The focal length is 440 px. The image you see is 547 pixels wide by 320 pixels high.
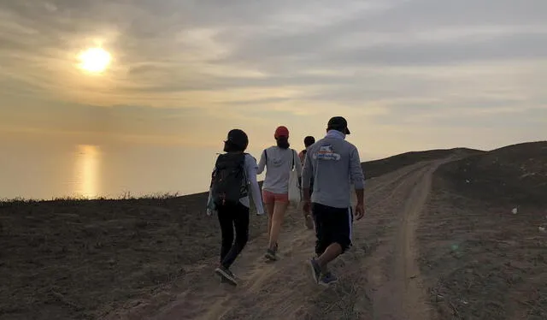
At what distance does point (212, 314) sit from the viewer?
5.54m

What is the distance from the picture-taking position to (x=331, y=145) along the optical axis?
19.7ft

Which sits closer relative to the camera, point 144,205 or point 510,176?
point 144,205

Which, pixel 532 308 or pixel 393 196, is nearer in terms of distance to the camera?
pixel 532 308

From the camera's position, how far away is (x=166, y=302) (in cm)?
593

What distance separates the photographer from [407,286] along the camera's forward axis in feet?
21.1

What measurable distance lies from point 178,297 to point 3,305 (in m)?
2.20

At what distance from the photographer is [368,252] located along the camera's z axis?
825 cm

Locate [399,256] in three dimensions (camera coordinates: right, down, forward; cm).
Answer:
(229, 174, 806)

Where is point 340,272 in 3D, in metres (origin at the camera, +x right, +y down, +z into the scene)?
(1.06, 1.78, 7.04)

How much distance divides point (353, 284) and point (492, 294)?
73.7 inches

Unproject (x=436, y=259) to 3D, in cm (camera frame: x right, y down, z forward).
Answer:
(281, 172, 768)

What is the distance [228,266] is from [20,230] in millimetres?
6126

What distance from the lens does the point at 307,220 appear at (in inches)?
323

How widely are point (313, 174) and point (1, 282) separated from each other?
4.90 meters

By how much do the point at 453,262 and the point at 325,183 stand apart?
3.11m

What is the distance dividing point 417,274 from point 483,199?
11.4 meters

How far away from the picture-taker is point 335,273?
698 centimetres

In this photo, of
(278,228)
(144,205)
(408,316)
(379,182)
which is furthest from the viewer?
(379,182)

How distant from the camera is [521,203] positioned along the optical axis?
16062mm

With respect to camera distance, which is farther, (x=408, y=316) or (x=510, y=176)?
(x=510, y=176)

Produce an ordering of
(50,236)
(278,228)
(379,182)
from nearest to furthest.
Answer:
(278,228)
(50,236)
(379,182)

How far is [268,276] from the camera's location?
276 inches
